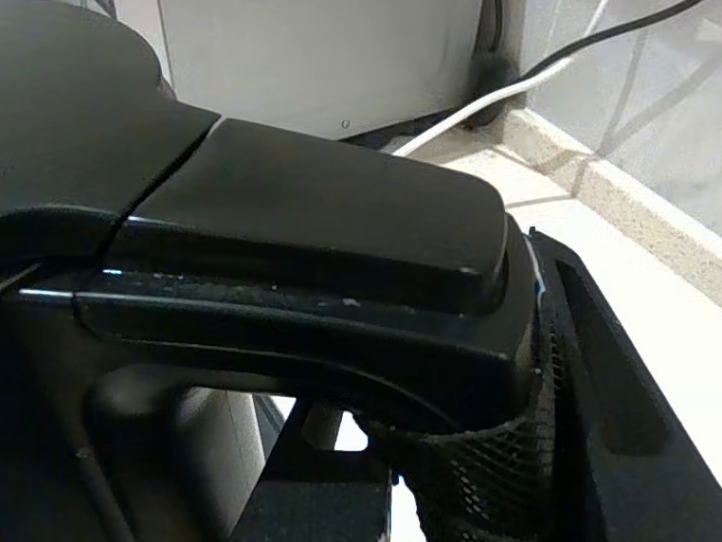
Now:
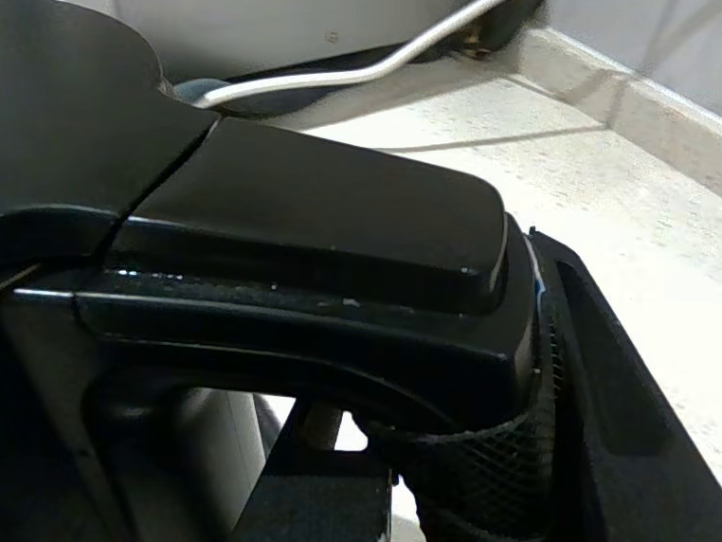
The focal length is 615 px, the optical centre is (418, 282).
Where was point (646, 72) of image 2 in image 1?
[604, 154]
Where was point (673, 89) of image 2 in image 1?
[624, 170]
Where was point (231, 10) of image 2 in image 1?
[266, 113]
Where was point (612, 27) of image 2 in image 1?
[577, 114]
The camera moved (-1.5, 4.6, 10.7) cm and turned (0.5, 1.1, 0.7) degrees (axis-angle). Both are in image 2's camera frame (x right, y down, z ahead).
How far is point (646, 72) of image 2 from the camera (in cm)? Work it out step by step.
Same point in image 1: (604, 154)
Lens distortion: small
Corrected for the turn = (604, 154) rotated by (-0.5, -1.1, -0.7) degrees = (589, 158)
Parallax in y = 158 - 72 = 86 px
Pixels from centre = 158 - 282 = -124 px
Depth = (focal length × move down - pixels from centre × move ahead) / parallax = (615 × 4.6 - (-124) × 10.7) / 86 = (2829 - (-1326.8)) / 86 = 4155.8 / 86 = 48.3 cm
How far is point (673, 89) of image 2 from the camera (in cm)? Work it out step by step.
Same point in image 1: (624, 170)
Lens distortion: small
Corrected for the turn = (624, 170) rotated by (-0.5, -1.1, -0.7) degrees = (609, 174)
Parallax in y = 174 - 89 = 85 px
Pixels from centre = 174 - 282 = -108 px
Depth = (focal length × move down - pixels from centre × move ahead) / parallax = (615 × 4.6 - (-108) × 10.7) / 85 = (2829 - (-1155.6)) / 85 = 3984.6 / 85 = 46.9 cm
